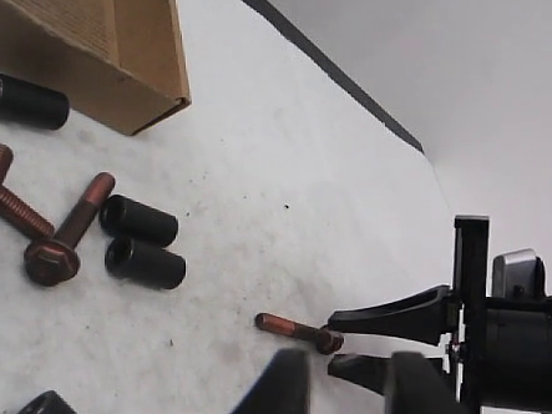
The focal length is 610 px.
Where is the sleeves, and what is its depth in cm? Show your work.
Location: (141, 220)
Opposite edges: (101, 209), (175, 238)
Span in the image = √((175 - 101)² + (238 - 209)²) = 79 px
True span ≈ 3.7 cm
Depth = focal length · true span / span in the image = 610 · 3.7 / 79 = 28.6 cm
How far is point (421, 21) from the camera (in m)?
0.980
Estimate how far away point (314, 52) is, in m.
0.686
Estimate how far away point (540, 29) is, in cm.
86.9
